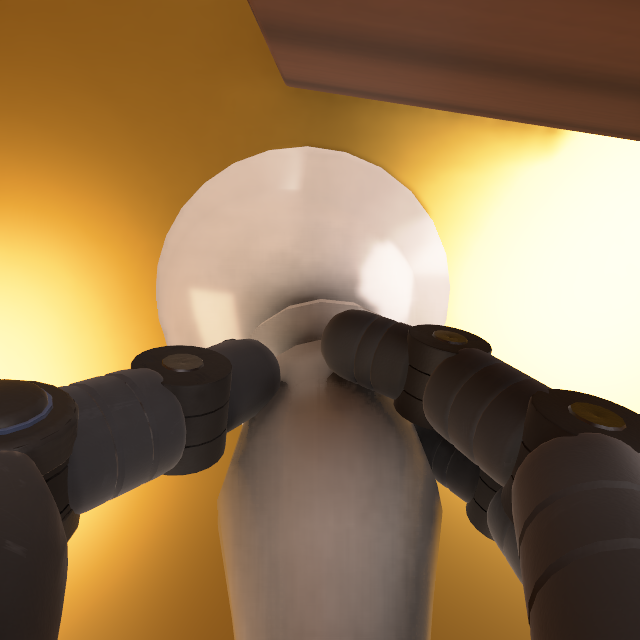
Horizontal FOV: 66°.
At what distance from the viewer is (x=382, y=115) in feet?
0.58

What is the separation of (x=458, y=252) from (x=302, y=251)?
6.1cm

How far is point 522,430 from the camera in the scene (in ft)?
0.31

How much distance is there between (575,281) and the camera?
198 millimetres

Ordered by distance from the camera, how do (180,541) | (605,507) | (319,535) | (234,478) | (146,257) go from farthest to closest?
(180,541) > (146,257) > (234,478) > (319,535) > (605,507)

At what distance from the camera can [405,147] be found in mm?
181

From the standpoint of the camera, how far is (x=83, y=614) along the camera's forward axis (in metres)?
0.25

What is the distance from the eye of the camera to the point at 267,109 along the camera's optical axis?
0.576 feet

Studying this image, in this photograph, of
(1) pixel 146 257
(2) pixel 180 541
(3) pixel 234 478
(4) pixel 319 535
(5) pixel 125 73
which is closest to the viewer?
(4) pixel 319 535

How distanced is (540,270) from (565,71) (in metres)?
0.14

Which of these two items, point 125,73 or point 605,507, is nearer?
point 605,507

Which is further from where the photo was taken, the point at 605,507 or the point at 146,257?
the point at 146,257

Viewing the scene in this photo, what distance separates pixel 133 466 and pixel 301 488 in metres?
0.04

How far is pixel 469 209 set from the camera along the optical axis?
7.41 inches

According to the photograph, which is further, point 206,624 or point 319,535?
point 206,624

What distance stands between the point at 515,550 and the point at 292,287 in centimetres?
11.5

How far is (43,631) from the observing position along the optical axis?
0.201 feet

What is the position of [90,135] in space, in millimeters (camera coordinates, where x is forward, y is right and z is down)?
(178, -82, -66)

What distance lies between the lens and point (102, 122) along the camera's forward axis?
0.578 feet

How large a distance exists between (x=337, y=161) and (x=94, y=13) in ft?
0.31

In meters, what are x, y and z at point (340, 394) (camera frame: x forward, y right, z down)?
(0.135, 0.006, 0.020)

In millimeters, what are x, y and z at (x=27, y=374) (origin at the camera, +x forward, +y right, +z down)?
(209, -123, 23)

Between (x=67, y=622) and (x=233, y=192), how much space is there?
0.24m
